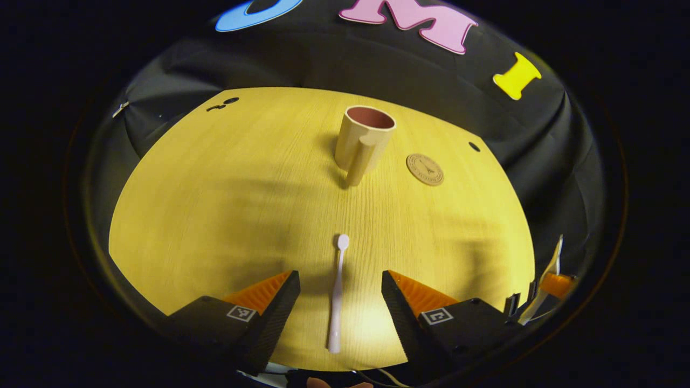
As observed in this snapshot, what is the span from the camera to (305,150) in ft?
0.932

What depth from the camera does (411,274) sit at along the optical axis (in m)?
0.198

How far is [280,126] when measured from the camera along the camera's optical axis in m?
0.312

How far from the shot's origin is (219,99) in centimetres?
36.3

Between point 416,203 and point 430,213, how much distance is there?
0.031 meters

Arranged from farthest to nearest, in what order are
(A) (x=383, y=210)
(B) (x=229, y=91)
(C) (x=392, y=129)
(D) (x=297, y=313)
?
(B) (x=229, y=91), (A) (x=383, y=210), (C) (x=392, y=129), (D) (x=297, y=313)

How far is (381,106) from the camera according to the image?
45.0 centimetres

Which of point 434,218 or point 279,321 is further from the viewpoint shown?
point 434,218

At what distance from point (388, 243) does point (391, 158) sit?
0.185 m

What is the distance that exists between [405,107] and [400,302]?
23.93 inches

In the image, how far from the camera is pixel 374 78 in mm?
391

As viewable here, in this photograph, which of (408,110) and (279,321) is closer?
(279,321)

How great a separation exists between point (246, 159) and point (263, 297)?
0.807ft

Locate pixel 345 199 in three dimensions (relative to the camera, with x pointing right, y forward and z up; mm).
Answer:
(2, 243, 0)

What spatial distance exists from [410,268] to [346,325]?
0.387 feet

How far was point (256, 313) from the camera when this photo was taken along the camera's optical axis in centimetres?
6.6

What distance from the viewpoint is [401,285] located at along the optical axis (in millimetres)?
113

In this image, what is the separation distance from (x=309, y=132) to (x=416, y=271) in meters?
0.330

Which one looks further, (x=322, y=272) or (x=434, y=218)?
(x=434, y=218)

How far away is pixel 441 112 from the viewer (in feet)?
1.526

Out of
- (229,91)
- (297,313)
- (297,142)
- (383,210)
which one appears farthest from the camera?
(229,91)

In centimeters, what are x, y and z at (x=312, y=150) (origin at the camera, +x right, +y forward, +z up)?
(-5.5, 28.7, 9.7)

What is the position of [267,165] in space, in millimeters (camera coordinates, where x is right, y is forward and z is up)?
(-123, 252, 61)
